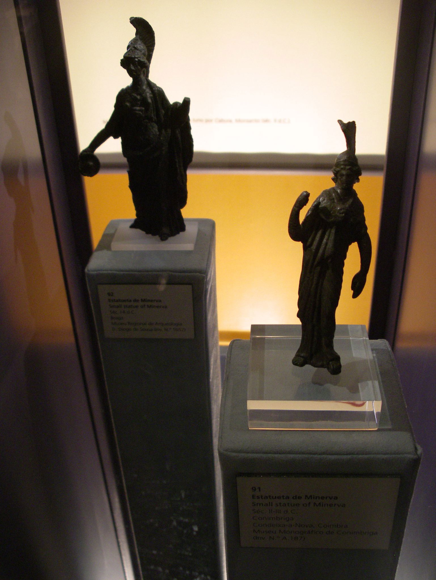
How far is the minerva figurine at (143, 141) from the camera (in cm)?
62.3
